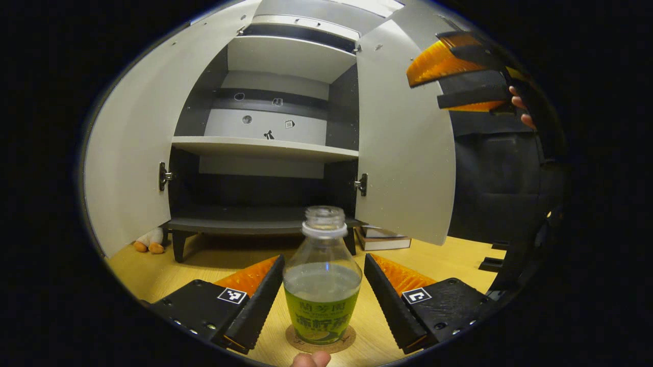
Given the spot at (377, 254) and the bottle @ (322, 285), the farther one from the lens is the spot at (377, 254).
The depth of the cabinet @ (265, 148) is 13.4 inches.
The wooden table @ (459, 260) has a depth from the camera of 13.1 inches.
